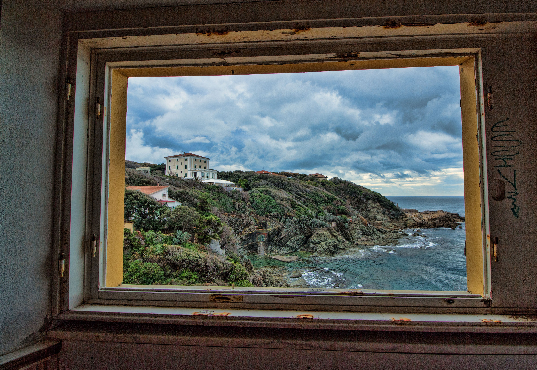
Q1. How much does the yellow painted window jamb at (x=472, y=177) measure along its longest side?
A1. 74.0 cm

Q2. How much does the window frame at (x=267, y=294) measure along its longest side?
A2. 120.0 cm

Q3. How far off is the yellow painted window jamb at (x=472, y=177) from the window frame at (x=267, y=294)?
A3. 74.2 cm

